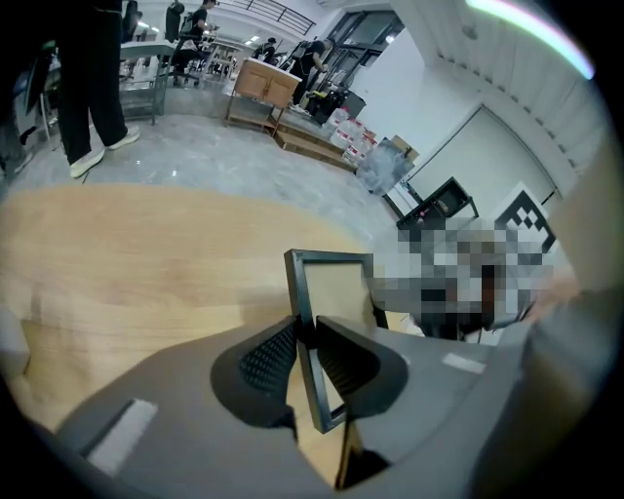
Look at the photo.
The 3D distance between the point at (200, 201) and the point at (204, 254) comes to 0.10m.
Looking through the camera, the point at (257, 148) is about 1.27m away.
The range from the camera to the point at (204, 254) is 0.16m.
